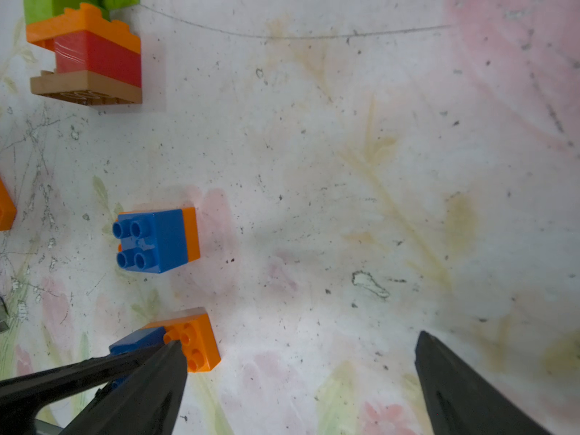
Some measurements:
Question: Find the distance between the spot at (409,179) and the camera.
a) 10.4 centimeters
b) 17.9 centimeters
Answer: a

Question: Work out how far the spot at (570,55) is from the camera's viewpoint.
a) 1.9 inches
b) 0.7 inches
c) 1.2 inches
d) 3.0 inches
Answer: d

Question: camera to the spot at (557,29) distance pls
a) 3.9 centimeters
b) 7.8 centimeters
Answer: b

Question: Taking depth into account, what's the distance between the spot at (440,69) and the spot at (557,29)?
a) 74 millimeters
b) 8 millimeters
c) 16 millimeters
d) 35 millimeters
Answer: d

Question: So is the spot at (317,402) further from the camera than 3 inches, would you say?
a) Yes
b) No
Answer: a

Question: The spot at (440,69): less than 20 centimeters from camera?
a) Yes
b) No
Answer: a

